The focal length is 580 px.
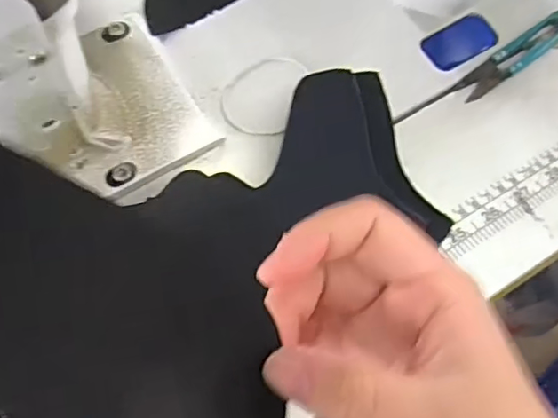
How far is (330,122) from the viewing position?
326 mm

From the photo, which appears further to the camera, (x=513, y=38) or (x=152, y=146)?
(x=513, y=38)

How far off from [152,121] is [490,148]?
20.3 centimetres

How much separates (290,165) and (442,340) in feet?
0.53

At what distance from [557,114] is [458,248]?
122mm

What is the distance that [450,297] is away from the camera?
180mm

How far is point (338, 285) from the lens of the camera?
19.6 centimetres

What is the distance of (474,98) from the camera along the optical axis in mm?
382

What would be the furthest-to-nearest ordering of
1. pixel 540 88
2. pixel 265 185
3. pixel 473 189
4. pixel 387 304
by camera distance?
pixel 540 88, pixel 473 189, pixel 265 185, pixel 387 304

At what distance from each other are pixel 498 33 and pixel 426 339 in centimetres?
29.6

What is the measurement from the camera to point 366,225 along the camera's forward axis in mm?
186

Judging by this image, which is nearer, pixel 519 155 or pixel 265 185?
pixel 265 185

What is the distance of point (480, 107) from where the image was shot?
378mm

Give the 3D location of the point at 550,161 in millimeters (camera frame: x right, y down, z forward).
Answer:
(161, -27, 361)

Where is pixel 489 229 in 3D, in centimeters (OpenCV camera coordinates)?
(11.8, 1.3, 33.6)

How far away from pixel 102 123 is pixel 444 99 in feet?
0.69

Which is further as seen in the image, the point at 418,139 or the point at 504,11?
the point at 504,11

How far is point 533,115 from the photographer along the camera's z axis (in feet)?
1.24

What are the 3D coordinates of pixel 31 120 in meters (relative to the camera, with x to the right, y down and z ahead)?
(-0.109, -0.038, 0.250)

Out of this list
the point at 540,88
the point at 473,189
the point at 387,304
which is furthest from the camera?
the point at 540,88

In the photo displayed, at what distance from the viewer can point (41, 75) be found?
9.36 inches

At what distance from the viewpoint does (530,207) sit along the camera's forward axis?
0.35 metres

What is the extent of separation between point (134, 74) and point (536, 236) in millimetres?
249
